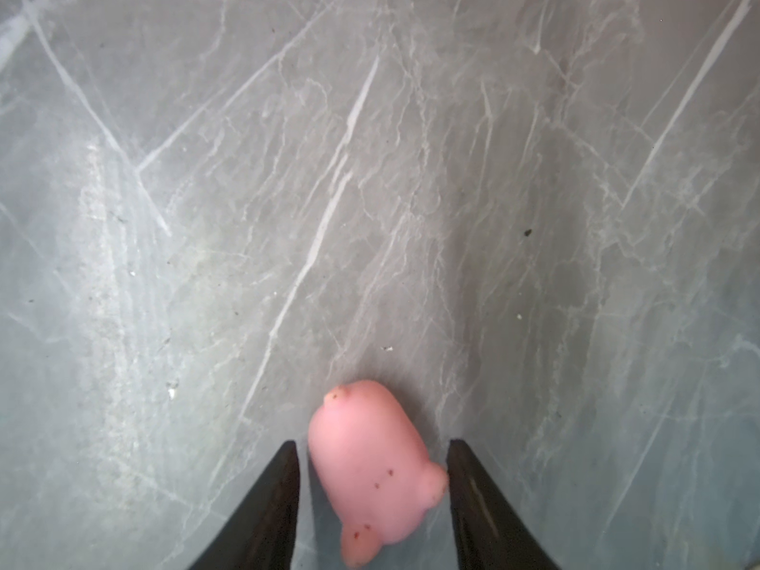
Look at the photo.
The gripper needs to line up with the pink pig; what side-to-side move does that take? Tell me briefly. About 0.4 centimetres to the right.
